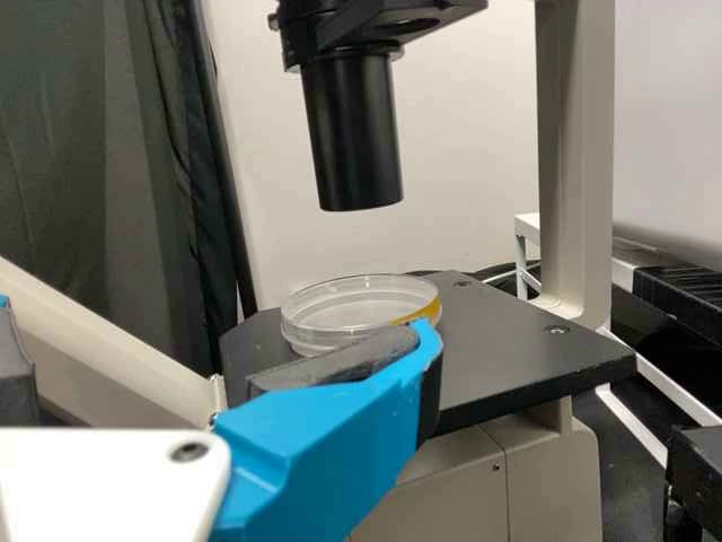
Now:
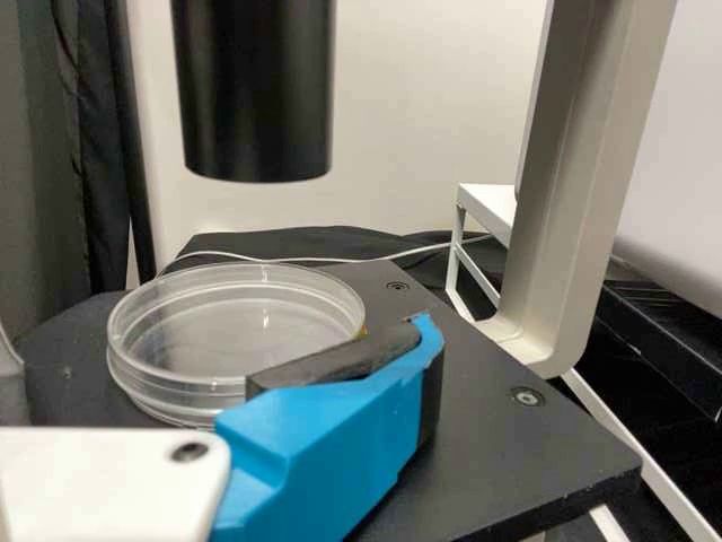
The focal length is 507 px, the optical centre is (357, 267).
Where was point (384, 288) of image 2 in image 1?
[452, 286]
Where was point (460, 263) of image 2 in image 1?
[526, 284]
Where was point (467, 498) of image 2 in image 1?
[513, 379]
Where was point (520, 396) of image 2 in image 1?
[552, 331]
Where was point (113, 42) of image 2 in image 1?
[216, 149]
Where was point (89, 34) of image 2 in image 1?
[197, 146]
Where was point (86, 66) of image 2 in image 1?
[196, 171]
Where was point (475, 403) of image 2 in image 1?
[520, 338]
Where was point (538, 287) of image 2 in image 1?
[564, 265]
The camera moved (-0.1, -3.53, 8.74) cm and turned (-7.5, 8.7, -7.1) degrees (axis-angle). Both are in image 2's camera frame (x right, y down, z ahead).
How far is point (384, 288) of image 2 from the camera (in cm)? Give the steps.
Same point in image 1: (452, 286)
Lens distortion: small
Without the rotation = (452, 286) rotated by (7.5, -8.7, 7.1) degrees = (375, 226)
Parallax in y = 226 − 288 = -62 px
Pixels from centre = 226 − 267 = -41 px
Depth = (focal length × move down − pixels from centre × move ahead) ÷ parallax = (507 × (-3.53) − (-41) × 8.74) ÷ (-62) = (-1789.71 − (-358.34)) ÷ (-62) = -1431.37 ÷ (-62) = 23.1 cm
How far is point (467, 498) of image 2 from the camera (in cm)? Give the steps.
Same point in image 1: (513, 379)
Lens distortion: small
Without the rotation = (513, 379) rotated by (7.5, -8.7, 7.1) degrees = (420, 321)
Parallax in y = 321 − 498 = -177 px
Pixels from centre = 321 − 267 = 54 px
Depth = (focal length × move down − pixels from centre × move ahead) ÷ parallax = (507 × (-3.53) − 54 × 8.74) ÷ (-177) = (-1789.71 − 471.96) ÷ (-177) = -2261.67 ÷ (-177) = 12.8 cm
